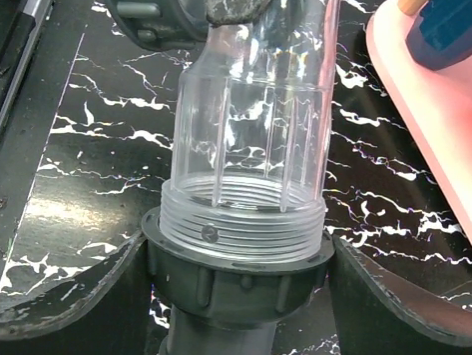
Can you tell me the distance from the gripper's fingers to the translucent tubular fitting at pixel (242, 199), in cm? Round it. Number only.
4
